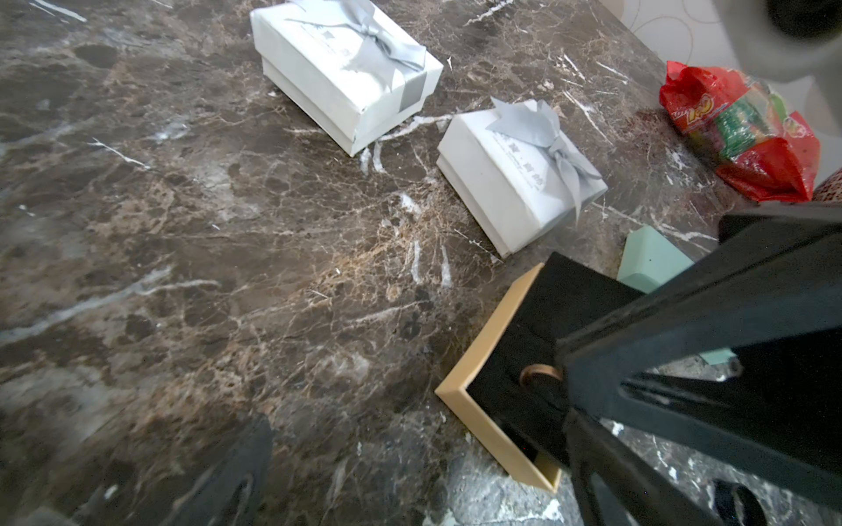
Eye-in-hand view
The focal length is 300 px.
What is the maximum extent of the box located at column 507, row 183?
About 7.3 cm.
For this image, determine the depth of the box located at column 507, row 183.
The box located at column 507, row 183 sits about 15.1 cm away.
